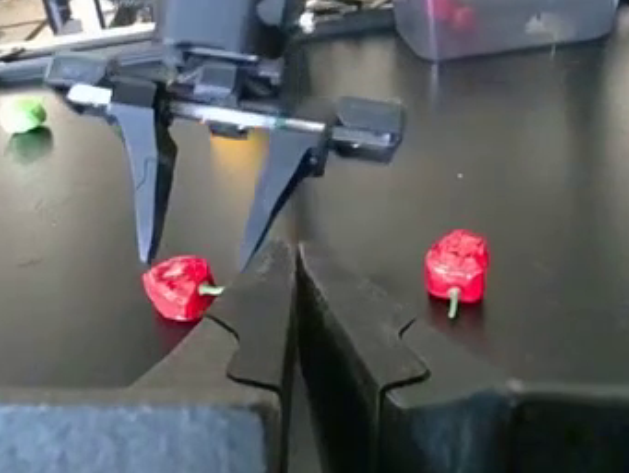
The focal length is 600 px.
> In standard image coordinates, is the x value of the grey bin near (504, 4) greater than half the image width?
Yes
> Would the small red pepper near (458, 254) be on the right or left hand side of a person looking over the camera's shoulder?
Right
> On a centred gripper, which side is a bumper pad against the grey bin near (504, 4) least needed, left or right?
Left
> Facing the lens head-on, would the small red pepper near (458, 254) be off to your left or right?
Left
